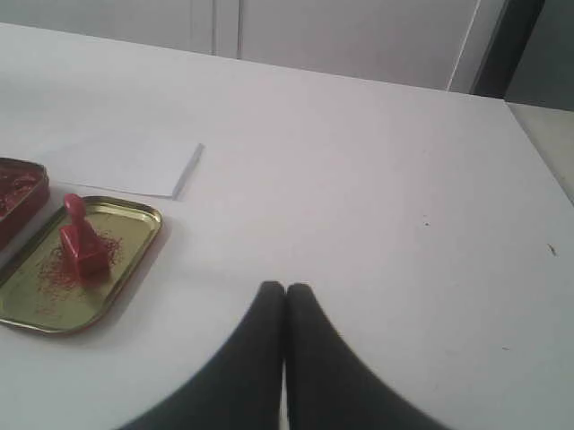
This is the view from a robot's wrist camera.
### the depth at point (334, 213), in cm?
41.4 centimetres

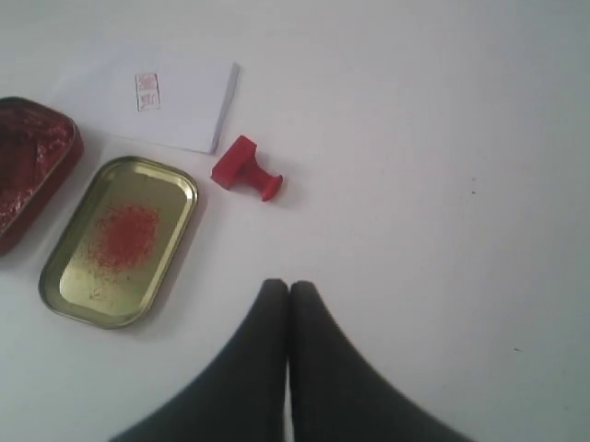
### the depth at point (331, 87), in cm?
44.0 centimetres

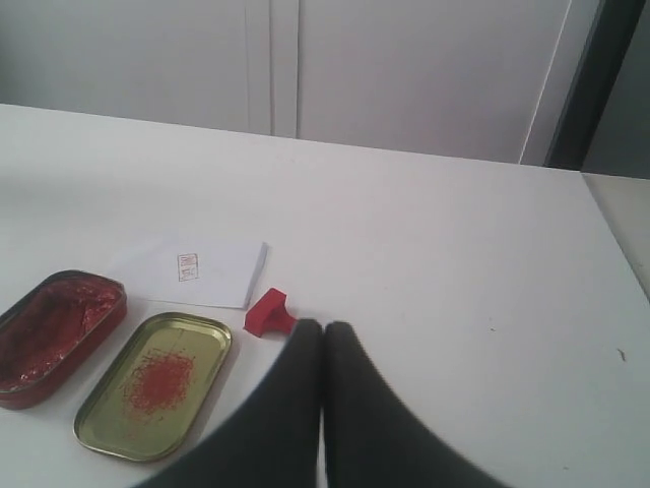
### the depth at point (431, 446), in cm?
6.6 centimetres

